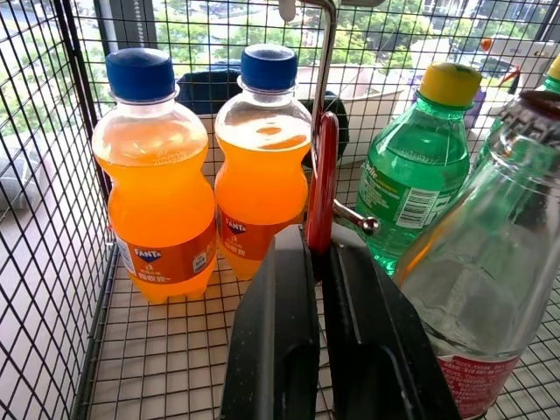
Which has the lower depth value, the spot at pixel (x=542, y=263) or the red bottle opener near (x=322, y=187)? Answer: That would be the red bottle opener near (x=322, y=187).
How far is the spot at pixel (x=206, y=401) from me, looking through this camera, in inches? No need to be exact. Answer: Depth: 8in.
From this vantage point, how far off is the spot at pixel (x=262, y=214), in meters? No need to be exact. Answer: Around 0.22m.
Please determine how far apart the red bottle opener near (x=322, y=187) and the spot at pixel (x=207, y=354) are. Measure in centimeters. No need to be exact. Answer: Roughly 19cm.
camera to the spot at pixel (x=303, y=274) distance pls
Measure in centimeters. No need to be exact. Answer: The camera is 7cm from the spot at pixel (x=303, y=274).
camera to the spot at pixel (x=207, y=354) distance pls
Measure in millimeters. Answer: Roughly 226mm from the viewpoint.
